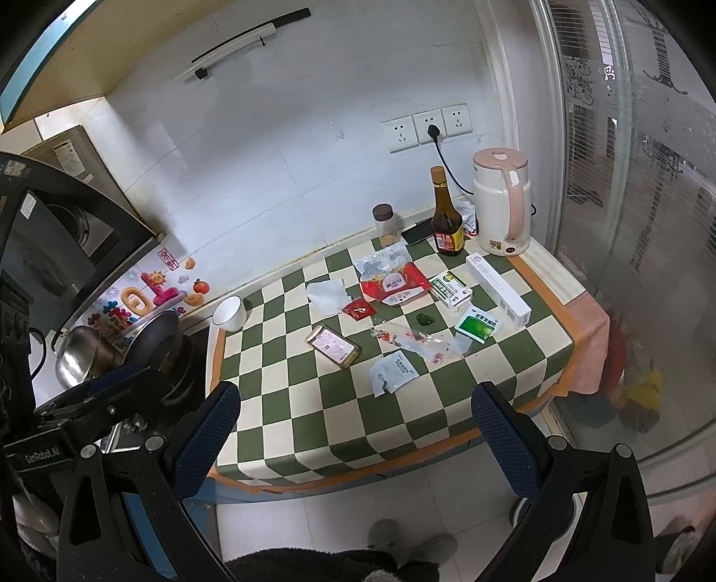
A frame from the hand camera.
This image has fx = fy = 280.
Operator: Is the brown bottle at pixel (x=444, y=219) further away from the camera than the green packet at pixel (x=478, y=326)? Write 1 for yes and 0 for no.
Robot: 1
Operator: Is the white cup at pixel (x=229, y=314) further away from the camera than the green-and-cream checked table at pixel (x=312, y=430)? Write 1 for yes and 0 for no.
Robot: 1
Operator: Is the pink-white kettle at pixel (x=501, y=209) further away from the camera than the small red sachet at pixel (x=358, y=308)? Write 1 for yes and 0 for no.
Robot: 0
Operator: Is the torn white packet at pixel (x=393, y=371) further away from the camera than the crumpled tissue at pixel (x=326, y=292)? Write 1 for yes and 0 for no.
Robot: 0
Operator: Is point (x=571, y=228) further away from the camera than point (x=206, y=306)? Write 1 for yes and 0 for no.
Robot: 0
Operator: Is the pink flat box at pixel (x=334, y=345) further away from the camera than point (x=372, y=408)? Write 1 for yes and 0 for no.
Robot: 1
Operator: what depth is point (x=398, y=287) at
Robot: approximately 638 millimetres
